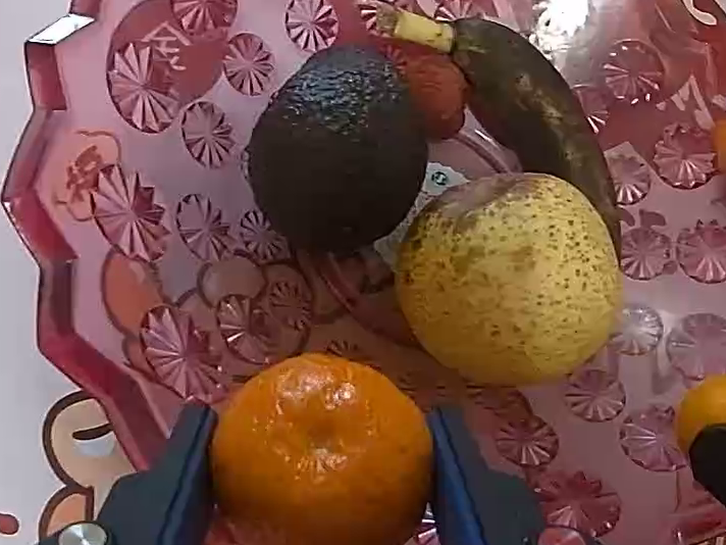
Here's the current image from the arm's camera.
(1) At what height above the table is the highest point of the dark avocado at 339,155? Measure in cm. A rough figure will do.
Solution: 6
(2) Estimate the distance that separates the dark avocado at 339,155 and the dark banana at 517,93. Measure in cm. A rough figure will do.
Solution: 9
